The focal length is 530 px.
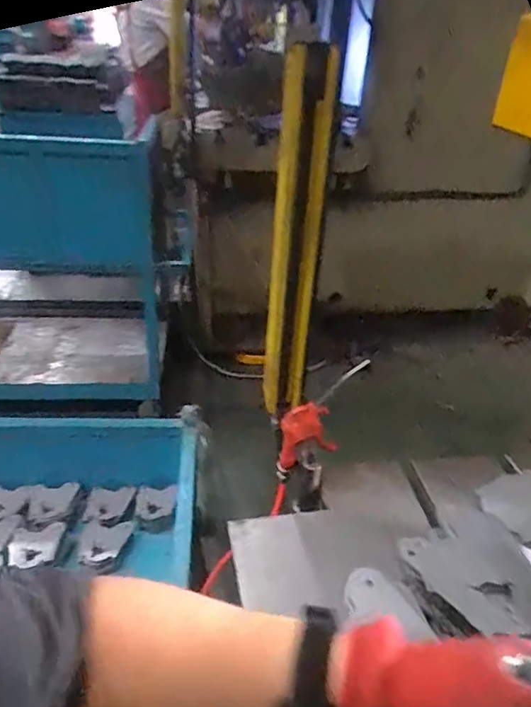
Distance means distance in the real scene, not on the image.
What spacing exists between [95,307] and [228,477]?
1047mm

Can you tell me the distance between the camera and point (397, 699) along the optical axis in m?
0.274

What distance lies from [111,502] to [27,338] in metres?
1.230

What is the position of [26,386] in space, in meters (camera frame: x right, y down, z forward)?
(-1.005, 0.137, 2.212)

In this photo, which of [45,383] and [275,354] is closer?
[275,354]

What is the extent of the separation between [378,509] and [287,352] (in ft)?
0.848

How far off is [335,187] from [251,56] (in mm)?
760

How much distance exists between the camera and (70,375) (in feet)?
7.463

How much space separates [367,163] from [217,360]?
1.266 meters

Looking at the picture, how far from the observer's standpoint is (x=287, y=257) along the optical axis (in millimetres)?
697

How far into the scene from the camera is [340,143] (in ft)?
7.481

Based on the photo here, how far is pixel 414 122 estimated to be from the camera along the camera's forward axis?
2.532 meters

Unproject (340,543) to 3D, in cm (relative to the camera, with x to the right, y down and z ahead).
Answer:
(10.2, 26.0, 71.7)

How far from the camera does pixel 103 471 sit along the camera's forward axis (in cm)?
171.3

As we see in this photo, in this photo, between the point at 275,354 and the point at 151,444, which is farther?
the point at 151,444

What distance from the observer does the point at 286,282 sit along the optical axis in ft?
2.369

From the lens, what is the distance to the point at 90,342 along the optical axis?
7.793ft

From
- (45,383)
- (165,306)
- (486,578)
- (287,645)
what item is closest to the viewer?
(287,645)

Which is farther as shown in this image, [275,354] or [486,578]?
[275,354]

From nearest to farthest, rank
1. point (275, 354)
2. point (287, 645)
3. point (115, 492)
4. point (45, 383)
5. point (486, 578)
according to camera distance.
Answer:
point (287, 645) < point (486, 578) < point (275, 354) < point (115, 492) < point (45, 383)

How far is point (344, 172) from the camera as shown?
257.7cm

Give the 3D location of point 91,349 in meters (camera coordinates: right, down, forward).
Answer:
(-0.779, -0.019, 2.357)

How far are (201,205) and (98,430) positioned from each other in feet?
4.659
